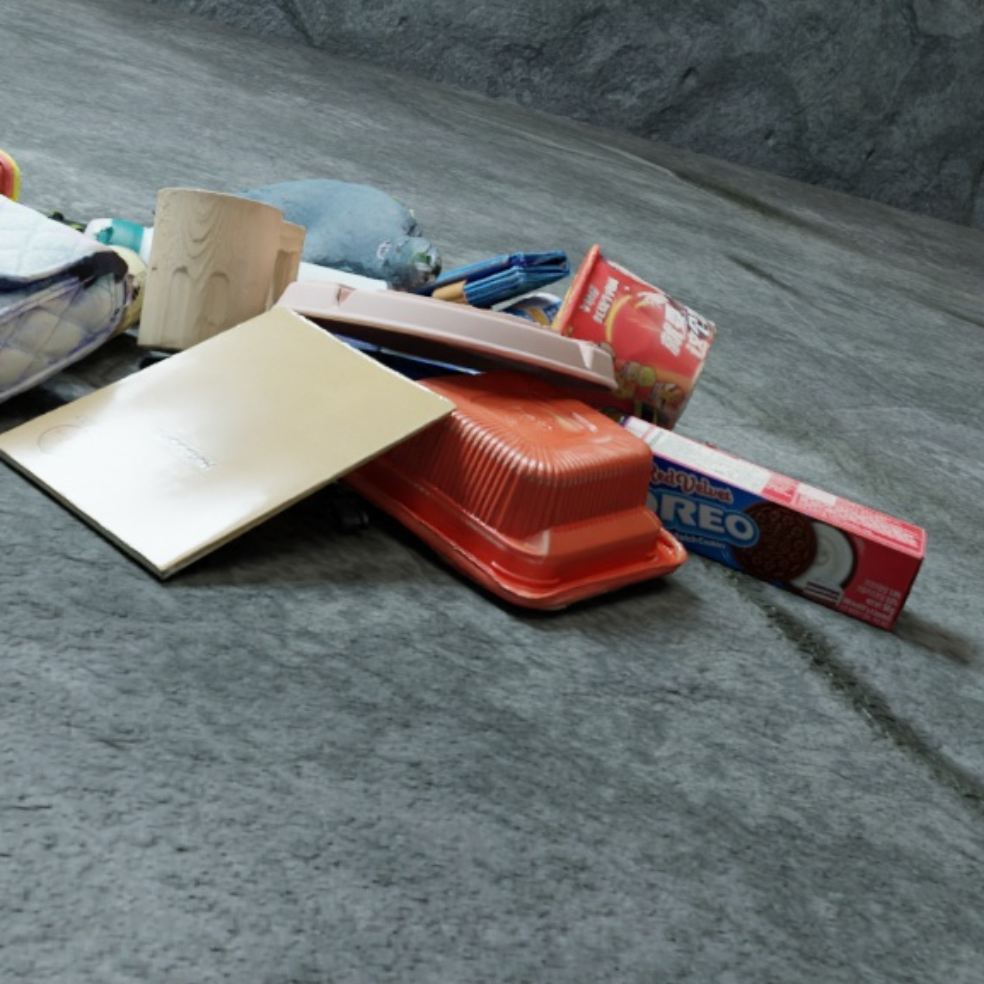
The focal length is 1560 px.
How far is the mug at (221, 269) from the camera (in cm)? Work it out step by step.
Edges: (146, 269), (298, 269)
Real span parallel to the image plane ≈ 10.1 cm
Span in pixels = 298 - 146 = 152 px
Depth = focal length · real span / span in pixels = 1560 · 10.1 / 152 = 103.7 cm
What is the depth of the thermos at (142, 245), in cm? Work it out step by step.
Edges: (81, 224), (380, 288)
Real span parallel to the image plane ≈ 22.1 cm
Span in pixels = √((380 - 81)² + (288 - 224)²) = 306 px
Depth = focal length · real span / span in pixels = 1560 · 22.1 / 306 = 112.7 cm
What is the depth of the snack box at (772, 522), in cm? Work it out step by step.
Edges: (620, 420), (925, 542)
Real span parallel to the image plane ≈ 21.1 cm
Span in pixels = √((925 - 620)² + (542 - 420)²) = 328 px
Depth = focal length · real span / span in pixels = 1560 · 21.1 / 328 = 100.4 cm
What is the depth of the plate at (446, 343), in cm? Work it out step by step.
Edges: (283, 292), (614, 371)
Real span parallel to the image plane ≈ 22.0 cm
Span in pixels = √((614 - 283)² + (371 - 292)²) = 340 px
Depth = focal length · real span / span in pixels = 1560 · 22.0 / 340 = 100.9 cm
